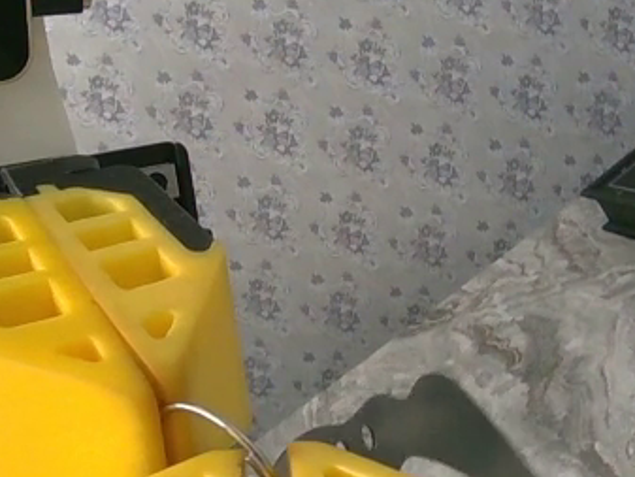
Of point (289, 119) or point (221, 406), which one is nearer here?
point (221, 406)

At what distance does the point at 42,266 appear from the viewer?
0.376 ft

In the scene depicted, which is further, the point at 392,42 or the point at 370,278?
the point at 370,278

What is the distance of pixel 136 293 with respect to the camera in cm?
11.0

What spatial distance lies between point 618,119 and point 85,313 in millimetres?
796

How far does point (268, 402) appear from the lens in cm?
80.1

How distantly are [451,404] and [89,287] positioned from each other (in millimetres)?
533

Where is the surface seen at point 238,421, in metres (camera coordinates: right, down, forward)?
(-0.012, 0.028, 0.115)

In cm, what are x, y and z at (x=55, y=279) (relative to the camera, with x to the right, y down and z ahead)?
(-4.0, 0.6, 11.1)

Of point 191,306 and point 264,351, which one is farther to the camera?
point 264,351

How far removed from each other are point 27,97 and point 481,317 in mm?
578

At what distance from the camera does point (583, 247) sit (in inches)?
26.56

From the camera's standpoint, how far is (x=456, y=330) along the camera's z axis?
69.2cm

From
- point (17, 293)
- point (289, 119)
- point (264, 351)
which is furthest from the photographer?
point (264, 351)

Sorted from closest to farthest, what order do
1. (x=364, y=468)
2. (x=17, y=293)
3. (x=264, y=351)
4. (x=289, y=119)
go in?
(x=364, y=468) < (x=17, y=293) < (x=289, y=119) < (x=264, y=351)

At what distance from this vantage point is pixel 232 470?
0.084m

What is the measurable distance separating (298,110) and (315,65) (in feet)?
0.156

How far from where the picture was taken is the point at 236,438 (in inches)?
3.87

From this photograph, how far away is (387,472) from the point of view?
0.084 meters

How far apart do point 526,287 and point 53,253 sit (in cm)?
61.0

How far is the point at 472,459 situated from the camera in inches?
21.39

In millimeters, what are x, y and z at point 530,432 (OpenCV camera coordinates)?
(147, 134, 530)

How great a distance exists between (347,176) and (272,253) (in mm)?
111
